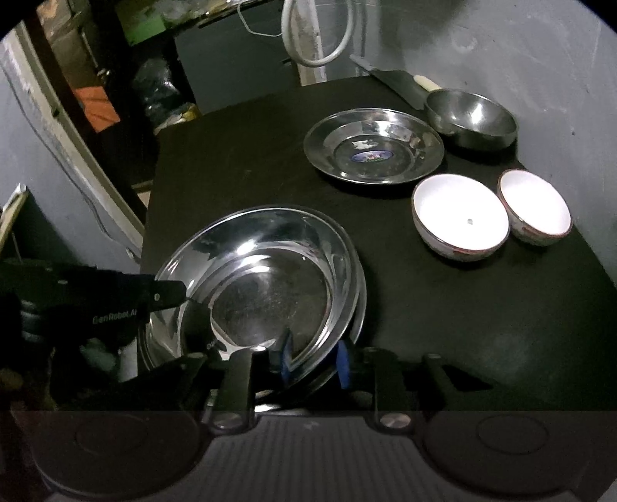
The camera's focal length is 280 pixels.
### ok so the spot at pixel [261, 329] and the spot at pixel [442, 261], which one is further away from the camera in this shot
spot at pixel [442, 261]

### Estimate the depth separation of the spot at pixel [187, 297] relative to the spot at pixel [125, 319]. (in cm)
7.6

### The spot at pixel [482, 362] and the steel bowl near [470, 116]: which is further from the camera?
steel bowl near [470, 116]

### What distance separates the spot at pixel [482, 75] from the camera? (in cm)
28.1

